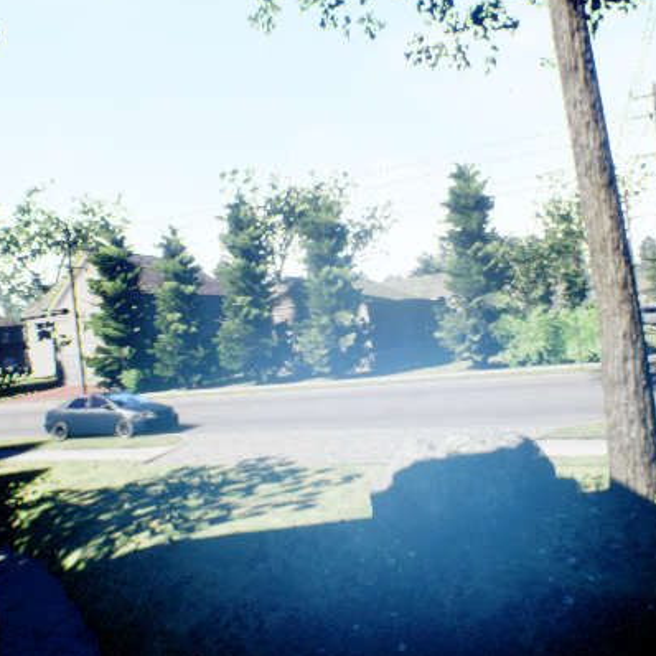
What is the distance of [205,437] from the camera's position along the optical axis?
17545 mm

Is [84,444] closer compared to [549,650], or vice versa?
[549,650]

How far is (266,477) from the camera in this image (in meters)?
11.9

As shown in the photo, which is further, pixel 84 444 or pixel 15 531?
pixel 84 444

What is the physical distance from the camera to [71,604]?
28.0ft

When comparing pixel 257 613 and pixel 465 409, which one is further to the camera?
pixel 465 409

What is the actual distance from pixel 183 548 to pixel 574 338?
823 inches

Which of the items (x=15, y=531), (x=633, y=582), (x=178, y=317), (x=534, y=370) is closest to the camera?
(x=633, y=582)

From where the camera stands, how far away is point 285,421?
61.8 feet

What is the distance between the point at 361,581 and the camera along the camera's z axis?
6.56m

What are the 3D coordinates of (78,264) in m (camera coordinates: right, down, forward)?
(-21.07, -5.39, 47.15)

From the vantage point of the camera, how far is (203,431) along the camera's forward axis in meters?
19.0

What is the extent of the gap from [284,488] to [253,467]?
2297 mm

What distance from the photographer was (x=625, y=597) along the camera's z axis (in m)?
5.30

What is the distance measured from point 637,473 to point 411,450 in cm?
351

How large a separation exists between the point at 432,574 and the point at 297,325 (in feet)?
83.7

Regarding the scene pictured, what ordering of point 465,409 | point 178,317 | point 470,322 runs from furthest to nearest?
point 178,317, point 470,322, point 465,409

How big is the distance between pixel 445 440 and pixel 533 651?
4.00 m

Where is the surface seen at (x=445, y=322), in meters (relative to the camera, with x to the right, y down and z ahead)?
(6.09, -0.27, 26.61)

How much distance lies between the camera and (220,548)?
834 centimetres

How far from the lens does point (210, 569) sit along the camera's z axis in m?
7.70

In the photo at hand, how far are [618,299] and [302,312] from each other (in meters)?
29.0

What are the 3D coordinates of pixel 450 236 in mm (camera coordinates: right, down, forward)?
(6616, -4871, 27672)
